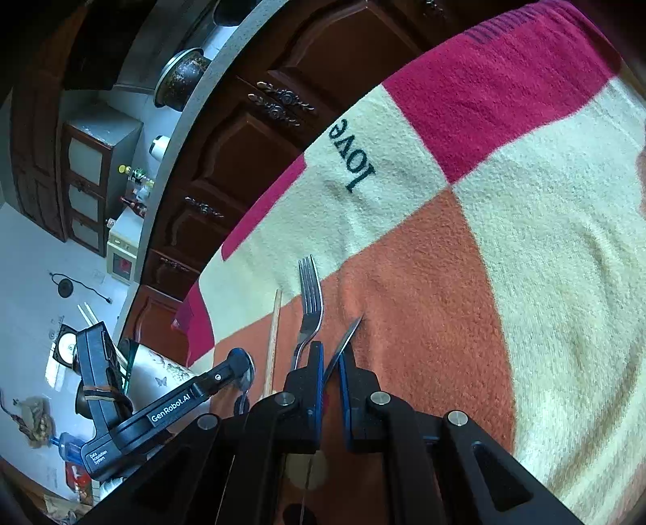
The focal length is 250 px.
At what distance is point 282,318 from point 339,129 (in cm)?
16.0

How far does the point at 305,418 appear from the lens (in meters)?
0.073

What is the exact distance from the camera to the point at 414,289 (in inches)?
4.81

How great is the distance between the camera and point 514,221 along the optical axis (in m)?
0.087

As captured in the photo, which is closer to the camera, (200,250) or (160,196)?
(160,196)

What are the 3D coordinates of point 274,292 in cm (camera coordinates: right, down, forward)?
(-4.8, 0.5, 23.0)

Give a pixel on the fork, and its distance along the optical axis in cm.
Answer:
[310,307], 18.5 cm

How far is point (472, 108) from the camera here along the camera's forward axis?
0.095 metres

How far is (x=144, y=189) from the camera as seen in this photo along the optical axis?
0.946m

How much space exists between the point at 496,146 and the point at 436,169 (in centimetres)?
3.9

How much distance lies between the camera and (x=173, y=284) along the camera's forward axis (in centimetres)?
110.2

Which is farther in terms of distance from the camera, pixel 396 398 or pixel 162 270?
pixel 162 270

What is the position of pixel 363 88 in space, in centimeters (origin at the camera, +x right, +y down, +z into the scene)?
(8.3, -42.8, 40.7)

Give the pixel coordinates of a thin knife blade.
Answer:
(343, 343)

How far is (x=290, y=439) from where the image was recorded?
0.214 feet

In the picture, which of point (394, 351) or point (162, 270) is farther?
point (162, 270)

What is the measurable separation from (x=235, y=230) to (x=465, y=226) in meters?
0.231

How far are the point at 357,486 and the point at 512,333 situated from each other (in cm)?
10.0

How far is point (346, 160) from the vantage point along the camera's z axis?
0.158 metres
